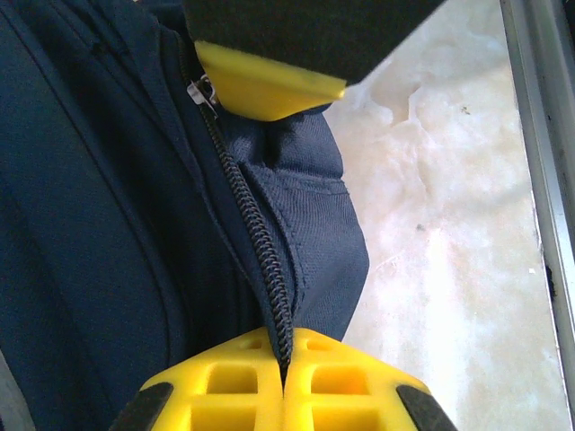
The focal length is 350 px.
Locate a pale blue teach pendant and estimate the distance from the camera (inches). There isn't a pale blue teach pendant in this view.
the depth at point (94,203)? ~4.3 inches
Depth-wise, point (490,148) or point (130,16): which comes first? point (130,16)
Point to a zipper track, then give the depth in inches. (256,242), 3.3 inches
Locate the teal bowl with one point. I can't tell, because I don't see any teal bowl.
